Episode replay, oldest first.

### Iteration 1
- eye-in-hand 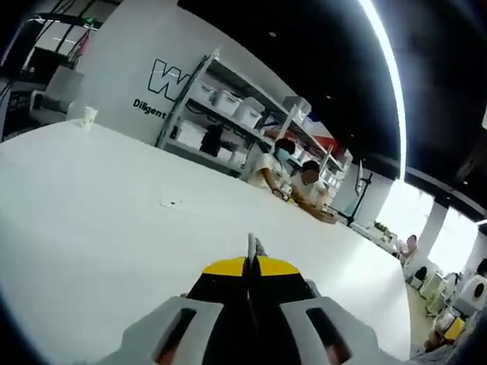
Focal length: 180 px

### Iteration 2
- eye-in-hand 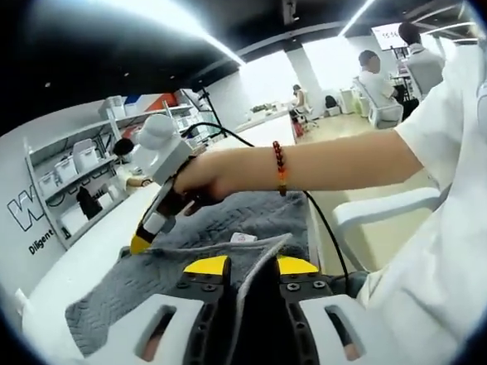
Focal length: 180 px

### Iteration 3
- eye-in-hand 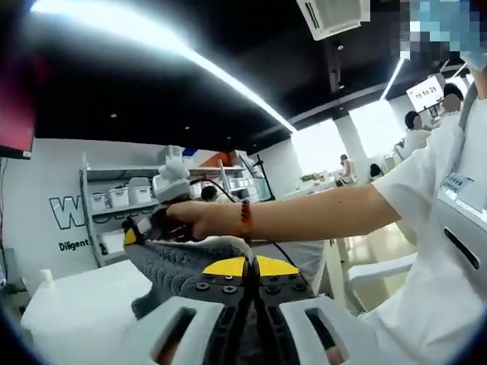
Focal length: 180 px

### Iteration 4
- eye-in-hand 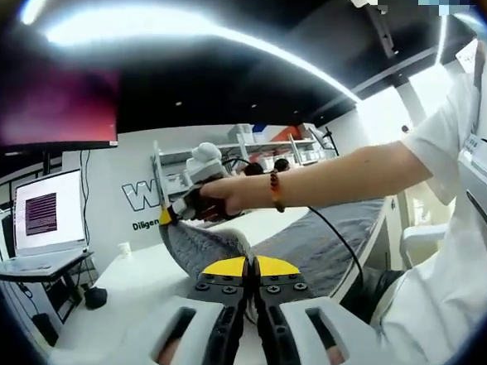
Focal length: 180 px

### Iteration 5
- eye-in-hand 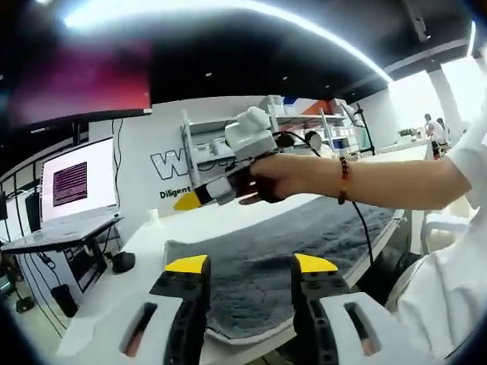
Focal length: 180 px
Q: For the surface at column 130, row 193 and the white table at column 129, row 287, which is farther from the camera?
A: The surface at column 130, row 193
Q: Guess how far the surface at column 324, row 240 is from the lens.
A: 0.26 m
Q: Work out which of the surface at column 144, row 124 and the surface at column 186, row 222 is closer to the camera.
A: The surface at column 186, row 222
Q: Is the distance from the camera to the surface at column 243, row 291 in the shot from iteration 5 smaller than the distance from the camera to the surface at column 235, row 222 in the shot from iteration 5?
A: Yes
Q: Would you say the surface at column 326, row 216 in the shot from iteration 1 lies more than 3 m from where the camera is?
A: No
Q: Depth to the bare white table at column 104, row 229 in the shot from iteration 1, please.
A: 0.17 m
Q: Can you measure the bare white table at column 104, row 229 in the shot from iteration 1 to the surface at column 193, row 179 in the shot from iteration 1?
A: 0.47 m
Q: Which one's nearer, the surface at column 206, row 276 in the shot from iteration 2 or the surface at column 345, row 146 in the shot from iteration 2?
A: The surface at column 206, row 276 in the shot from iteration 2
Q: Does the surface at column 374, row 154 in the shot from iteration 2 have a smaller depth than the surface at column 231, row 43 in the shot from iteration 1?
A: Yes
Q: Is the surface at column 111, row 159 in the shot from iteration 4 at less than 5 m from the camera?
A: Yes
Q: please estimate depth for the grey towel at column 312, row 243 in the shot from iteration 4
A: 0.35 m
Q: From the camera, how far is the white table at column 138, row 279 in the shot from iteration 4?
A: 0.39 m
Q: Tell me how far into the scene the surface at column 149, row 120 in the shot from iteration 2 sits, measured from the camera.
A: 0.18 m
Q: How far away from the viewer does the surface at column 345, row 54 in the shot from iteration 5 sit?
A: 2.44 m
